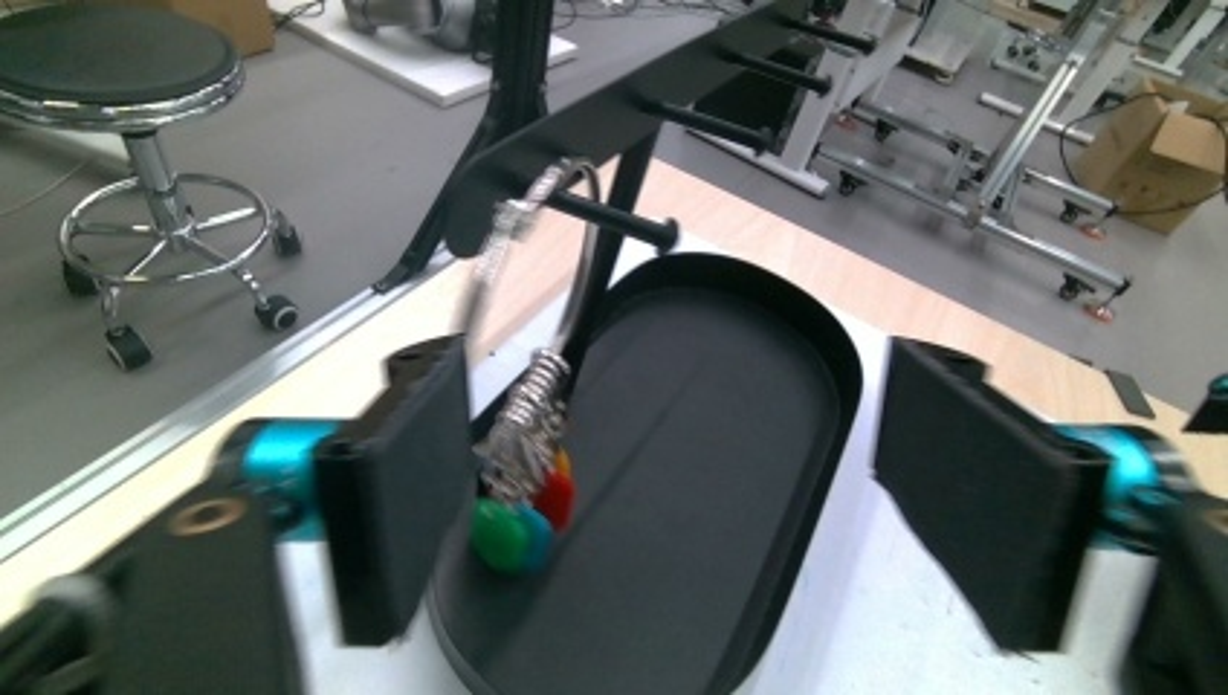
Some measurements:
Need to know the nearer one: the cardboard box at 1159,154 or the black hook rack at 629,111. the black hook rack
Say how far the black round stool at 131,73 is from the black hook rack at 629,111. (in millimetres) 946 millimeters
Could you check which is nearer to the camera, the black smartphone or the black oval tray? the black oval tray
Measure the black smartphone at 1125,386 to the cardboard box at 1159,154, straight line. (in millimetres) 2137 millimeters
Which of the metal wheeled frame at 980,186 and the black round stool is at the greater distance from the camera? the metal wheeled frame
